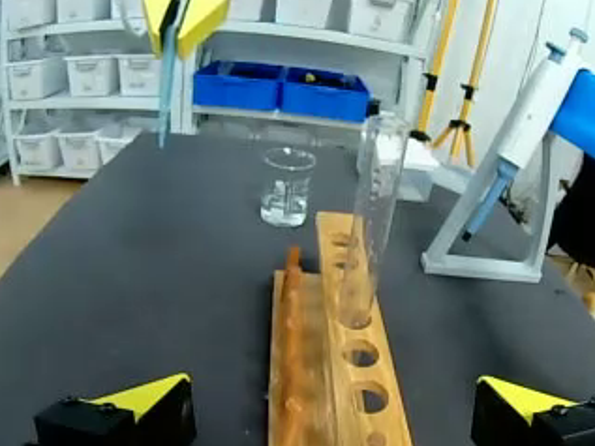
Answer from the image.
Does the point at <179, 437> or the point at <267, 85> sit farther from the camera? point at <267, 85>
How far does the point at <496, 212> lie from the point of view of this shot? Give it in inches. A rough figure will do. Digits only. 24
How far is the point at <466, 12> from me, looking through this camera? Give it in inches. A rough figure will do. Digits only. 79
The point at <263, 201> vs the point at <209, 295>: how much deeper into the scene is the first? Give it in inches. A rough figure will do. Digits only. 5
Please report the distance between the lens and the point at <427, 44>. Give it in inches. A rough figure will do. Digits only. 74
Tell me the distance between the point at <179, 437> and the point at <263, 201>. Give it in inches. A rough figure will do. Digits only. 16
